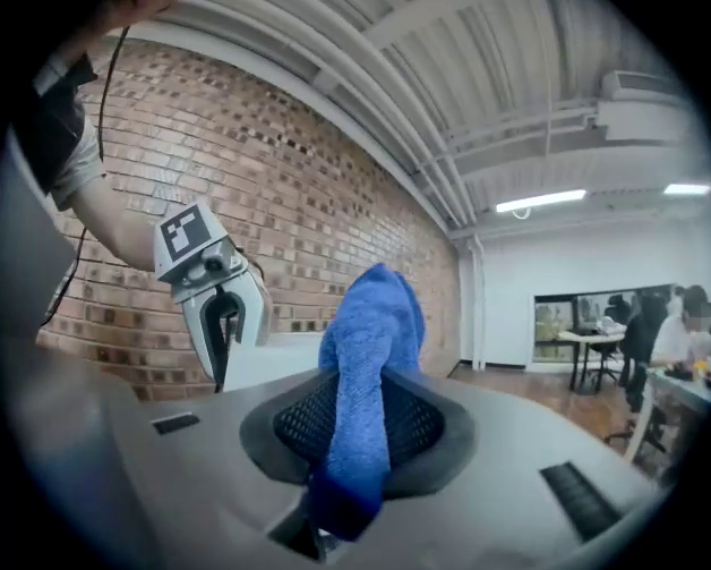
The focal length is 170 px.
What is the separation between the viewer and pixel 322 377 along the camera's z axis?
8.0 centimetres

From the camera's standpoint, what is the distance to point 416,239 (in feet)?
5.589

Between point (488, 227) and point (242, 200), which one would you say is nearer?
point (242, 200)

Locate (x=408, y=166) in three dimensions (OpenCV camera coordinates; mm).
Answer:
(694, -1562, 1918)

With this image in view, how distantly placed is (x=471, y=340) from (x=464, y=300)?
0.794m

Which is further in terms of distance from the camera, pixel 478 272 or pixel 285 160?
pixel 478 272

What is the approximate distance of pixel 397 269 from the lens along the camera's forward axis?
4.481ft

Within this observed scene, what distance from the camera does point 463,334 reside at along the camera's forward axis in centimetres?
299.6

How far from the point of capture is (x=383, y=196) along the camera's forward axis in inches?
51.49

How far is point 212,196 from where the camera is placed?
47.8 cm

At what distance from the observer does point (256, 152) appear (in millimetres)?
591

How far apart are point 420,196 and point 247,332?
2376 mm

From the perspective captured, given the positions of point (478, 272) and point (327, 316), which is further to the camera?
point (478, 272)

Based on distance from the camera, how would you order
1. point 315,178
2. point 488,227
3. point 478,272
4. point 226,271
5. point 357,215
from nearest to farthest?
point 226,271
point 315,178
point 357,215
point 488,227
point 478,272

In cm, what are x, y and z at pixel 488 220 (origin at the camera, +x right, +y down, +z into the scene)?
(226.1, -108.9, 236.3)

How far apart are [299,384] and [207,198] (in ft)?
2.441

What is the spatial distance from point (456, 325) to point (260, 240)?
3260mm

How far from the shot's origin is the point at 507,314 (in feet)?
8.151

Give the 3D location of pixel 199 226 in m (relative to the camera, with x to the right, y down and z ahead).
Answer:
(-0.169, -0.063, 0.141)

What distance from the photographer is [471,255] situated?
9.952 ft

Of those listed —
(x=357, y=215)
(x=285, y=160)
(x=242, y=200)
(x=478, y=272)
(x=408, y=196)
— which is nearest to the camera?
(x=242, y=200)

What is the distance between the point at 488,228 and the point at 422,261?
1.742 metres

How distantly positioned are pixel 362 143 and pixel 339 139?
0.308 m
